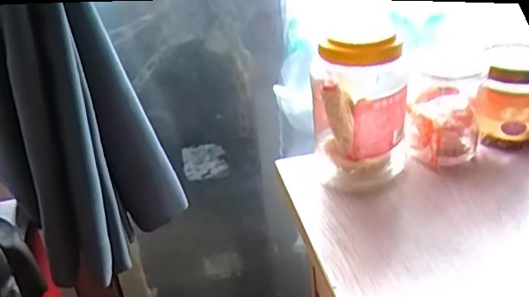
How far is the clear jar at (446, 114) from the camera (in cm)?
65.0
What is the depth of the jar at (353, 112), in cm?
61.4
